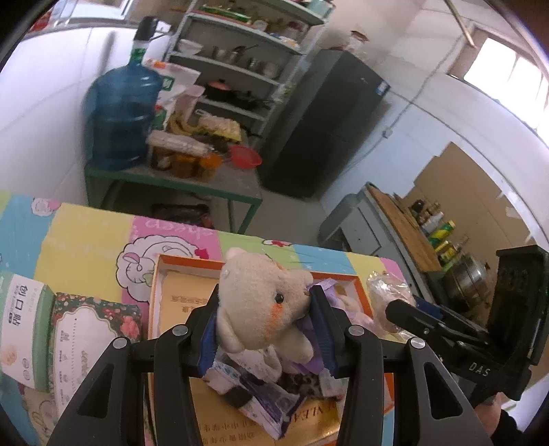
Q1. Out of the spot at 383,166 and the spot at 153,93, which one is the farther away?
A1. spot at 383,166

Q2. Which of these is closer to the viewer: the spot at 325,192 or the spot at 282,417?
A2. spot at 282,417

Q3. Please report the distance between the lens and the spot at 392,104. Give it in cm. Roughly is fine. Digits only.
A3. 149

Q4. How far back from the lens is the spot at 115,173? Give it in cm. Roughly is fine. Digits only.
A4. 65

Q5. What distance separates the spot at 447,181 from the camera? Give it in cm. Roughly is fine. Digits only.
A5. 106

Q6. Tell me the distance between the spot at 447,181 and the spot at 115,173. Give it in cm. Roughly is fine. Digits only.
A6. 189

